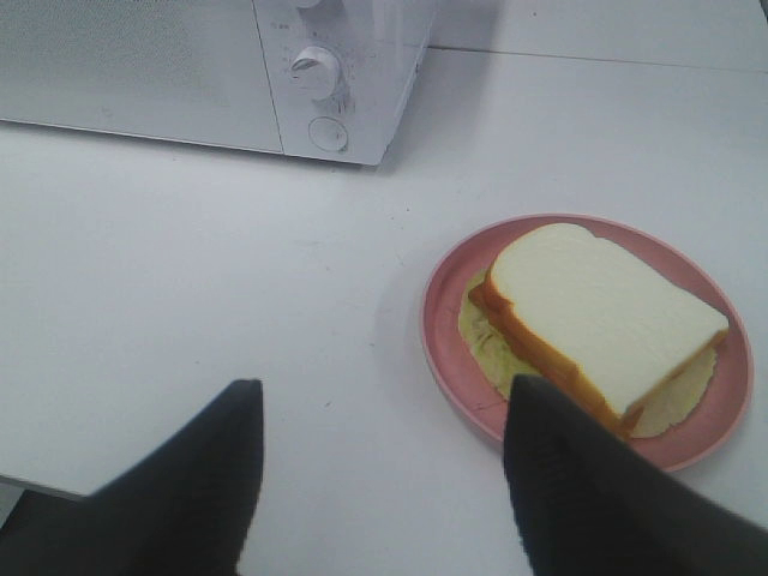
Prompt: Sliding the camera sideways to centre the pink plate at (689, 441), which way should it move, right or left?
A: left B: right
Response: B: right

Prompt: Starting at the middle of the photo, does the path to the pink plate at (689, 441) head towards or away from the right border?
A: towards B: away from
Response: A: towards

